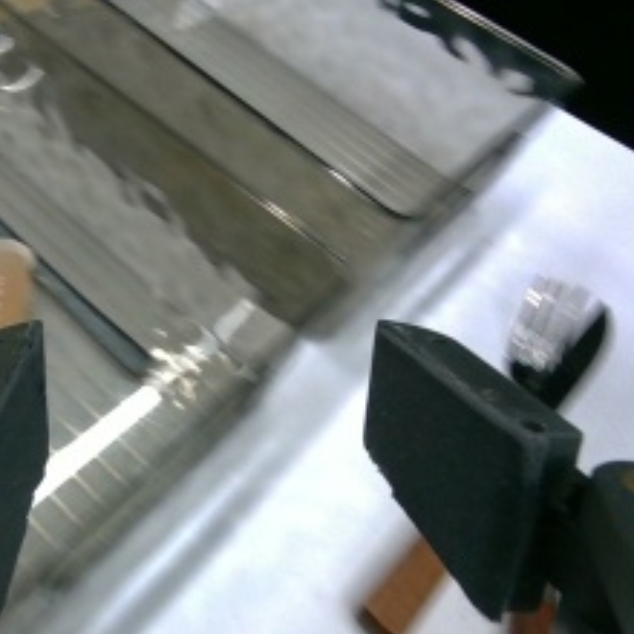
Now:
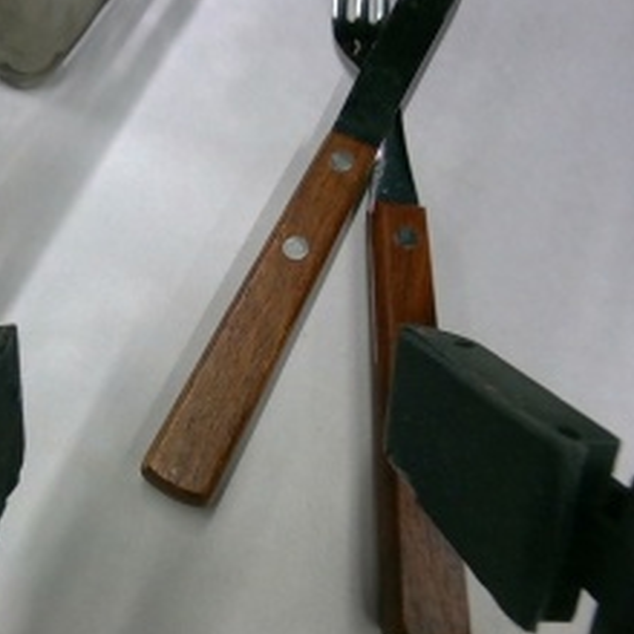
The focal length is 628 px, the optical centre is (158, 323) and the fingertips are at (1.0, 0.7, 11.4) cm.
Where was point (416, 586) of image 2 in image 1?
out of view
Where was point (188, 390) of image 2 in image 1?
[398, 571]
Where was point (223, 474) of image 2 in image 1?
[408, 624]
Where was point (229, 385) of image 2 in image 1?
[423, 572]
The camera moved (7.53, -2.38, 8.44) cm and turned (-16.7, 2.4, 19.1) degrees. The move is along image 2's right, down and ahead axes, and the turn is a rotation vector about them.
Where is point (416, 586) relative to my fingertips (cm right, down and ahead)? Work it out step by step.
Same point in image 1: out of view, so can't triangulate
Estimated depth ≈ 12.3 cm
Right of the camera = (x − centre x) × depth ÷ focal length = (416 − 158) × 12.3 ÷ 628 = 5.1 cm
Down from the camera = (y − centre y) × depth ÷ focal length = (586 − 323) × 12.3 ÷ 628 = 5.2 cm
Offset = (right, down, depth) − fingertips = (5.1, 5.2, 12.3) − (1.0, 0.7, 11.4) = (4.1, 4.5, 0.9) cm
Is that point where the fingertips would close? no
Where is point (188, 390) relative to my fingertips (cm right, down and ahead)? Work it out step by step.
Same point in image 1: (398, 571)
Lens distortion: small
Without the rotation = (398, 571) rotated by (16.7, -2.4, -19.1) degrees = (392, 297)
Disparity in x = 392 − 188 = 204 px
Pixels from centre = 392 − 158 = 234 px
Depth = (focal length × move right − pixels from centre × move ahead) ÷ disparity = (628 × 7.53 − 234 × 8.44) ÷ 204 = (4728.84 − 1974.96) ÷ 204 = 2753.88 ÷ 204 = 13.5 cm
Right of the camera = (x − centre x) × depth ÷ focal length = (188 − 158) × 13.5 ÷ 628 = 0.6 cm
Down from the camera = (y − centre y) × depth ÷ focal length = (390 − 323) × 13.5 ÷ 628 = 1.4 cm
Offset = (right, down, depth) − fingertips = (0.6, 1.4, 13.5) − (1.0, 0.7, 11.4) = (-0.4, 0.7, 2.1) cm
Is that point where the fingertips would close? no
